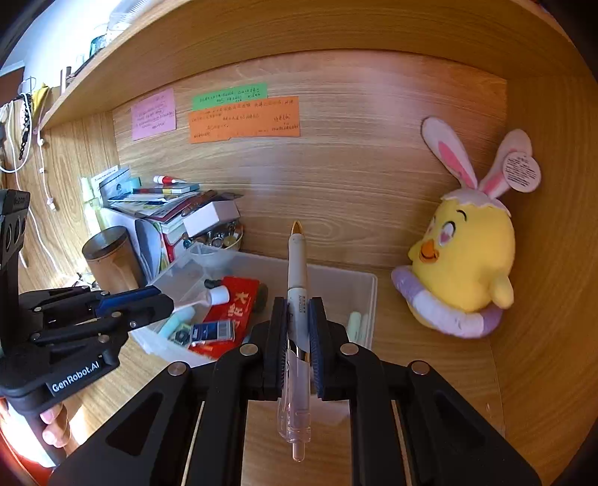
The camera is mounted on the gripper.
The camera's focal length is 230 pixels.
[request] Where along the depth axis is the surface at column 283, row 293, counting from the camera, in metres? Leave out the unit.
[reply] 0.305
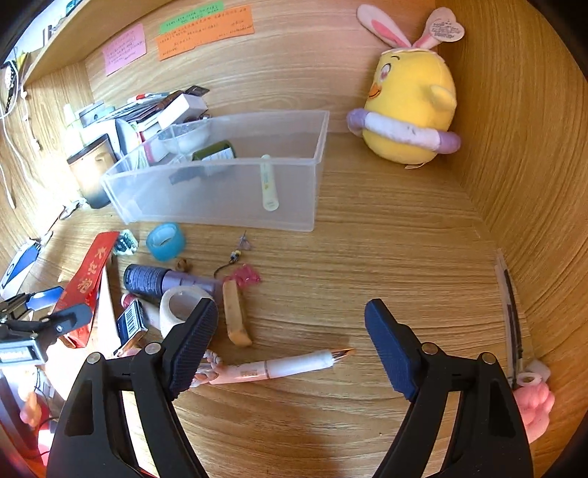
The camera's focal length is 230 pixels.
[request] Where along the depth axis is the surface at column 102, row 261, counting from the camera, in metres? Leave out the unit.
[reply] 0.165
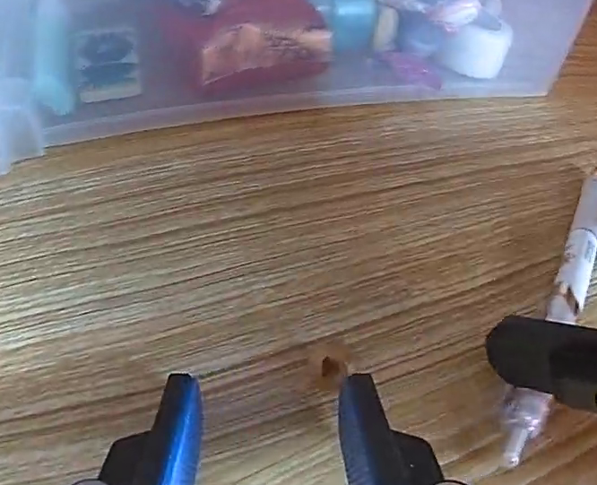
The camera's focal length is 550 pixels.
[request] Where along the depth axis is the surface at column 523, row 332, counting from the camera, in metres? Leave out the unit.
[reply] 0.126
